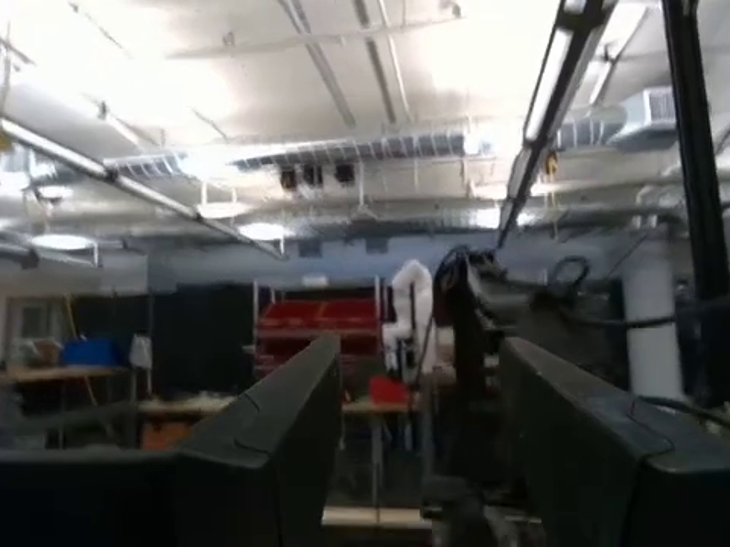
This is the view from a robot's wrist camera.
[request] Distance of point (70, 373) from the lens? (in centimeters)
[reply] Maybe 360.1 cm.
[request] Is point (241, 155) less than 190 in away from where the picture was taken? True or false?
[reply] true
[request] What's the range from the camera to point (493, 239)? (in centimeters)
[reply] I'd estimate 475.0 cm.
